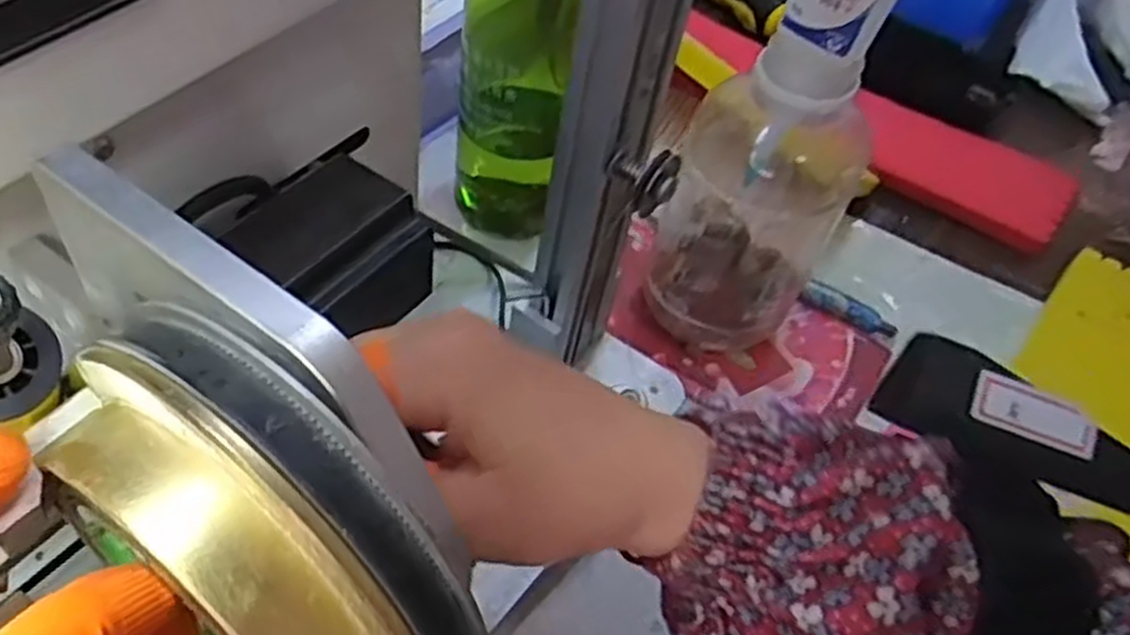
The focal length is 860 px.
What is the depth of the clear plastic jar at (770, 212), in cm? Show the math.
Opposite edges: (777, 89), (684, 344)
Physical size ≈ 12.9 cm
Size in the image = √((777 − 684)² + (344 − 89)²) = 271 px
Depth = focal length × physical size / size in the image = 860 × 12.9 / 271 = 40.9 cm
